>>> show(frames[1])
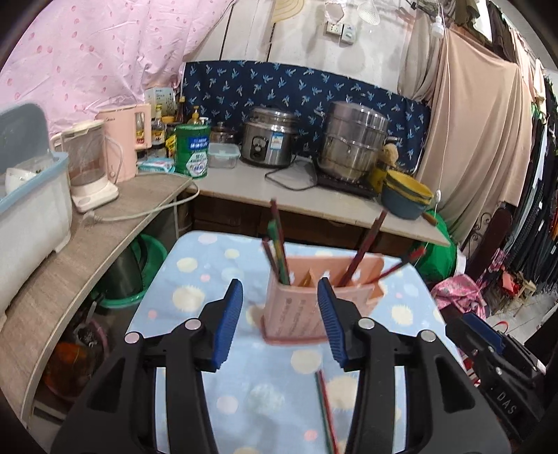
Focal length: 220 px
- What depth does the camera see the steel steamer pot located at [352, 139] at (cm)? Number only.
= 75.4
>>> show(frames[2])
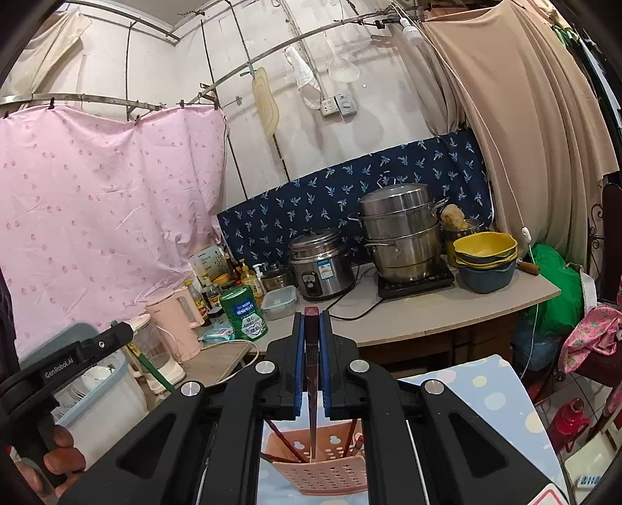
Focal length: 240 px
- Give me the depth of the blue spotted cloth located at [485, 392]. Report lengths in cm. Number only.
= 34.5
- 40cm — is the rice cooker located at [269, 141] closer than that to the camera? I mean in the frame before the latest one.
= Nope.
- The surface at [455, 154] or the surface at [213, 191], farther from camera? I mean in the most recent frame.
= surface at [213, 191]
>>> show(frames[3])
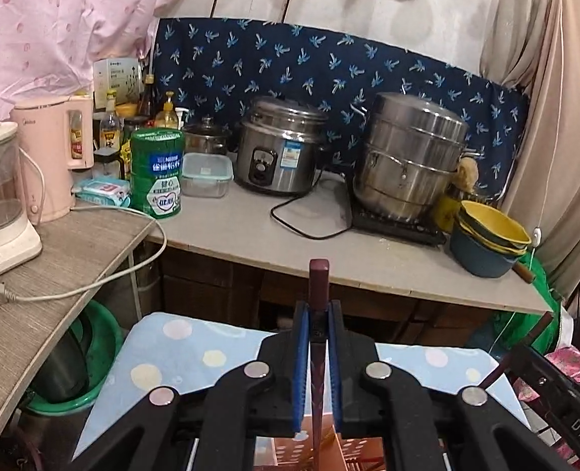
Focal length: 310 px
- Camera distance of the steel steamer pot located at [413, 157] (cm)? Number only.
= 70.5
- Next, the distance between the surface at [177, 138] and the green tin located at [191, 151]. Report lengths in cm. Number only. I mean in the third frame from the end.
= 7.4
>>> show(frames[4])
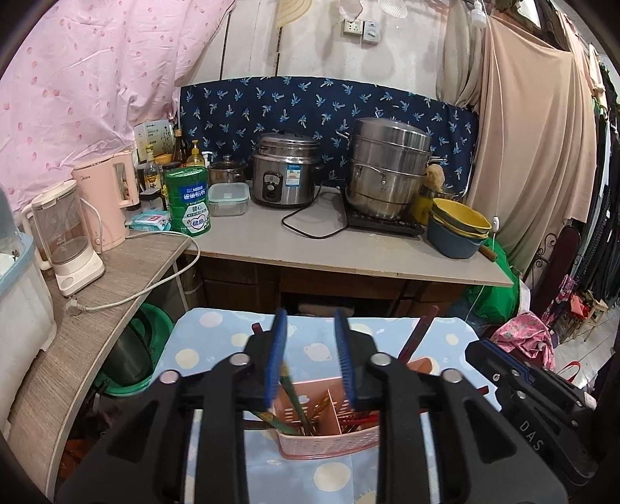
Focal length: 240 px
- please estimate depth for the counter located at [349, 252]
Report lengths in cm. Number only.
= 66.2
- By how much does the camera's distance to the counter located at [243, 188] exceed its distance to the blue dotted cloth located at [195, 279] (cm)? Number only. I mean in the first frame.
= 31.2
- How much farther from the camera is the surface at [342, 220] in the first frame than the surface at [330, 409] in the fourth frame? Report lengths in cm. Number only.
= 46.9
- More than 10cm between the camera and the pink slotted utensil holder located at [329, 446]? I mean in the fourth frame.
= Yep.
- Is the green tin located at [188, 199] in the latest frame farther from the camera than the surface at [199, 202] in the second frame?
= Nope.
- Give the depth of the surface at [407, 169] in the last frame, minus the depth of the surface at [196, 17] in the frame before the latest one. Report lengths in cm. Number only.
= -21.2
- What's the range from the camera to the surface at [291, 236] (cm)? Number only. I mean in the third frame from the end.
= 126.3
